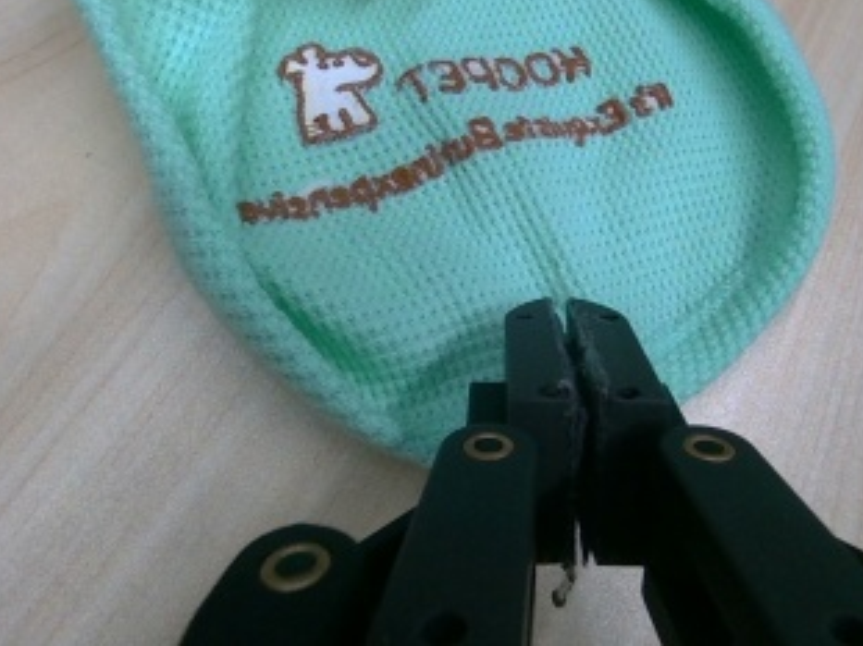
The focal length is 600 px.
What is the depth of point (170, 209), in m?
0.092
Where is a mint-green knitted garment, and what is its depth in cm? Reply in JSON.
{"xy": [445, 151], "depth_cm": 11.0}
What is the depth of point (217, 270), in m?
0.090
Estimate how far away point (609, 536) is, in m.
0.076
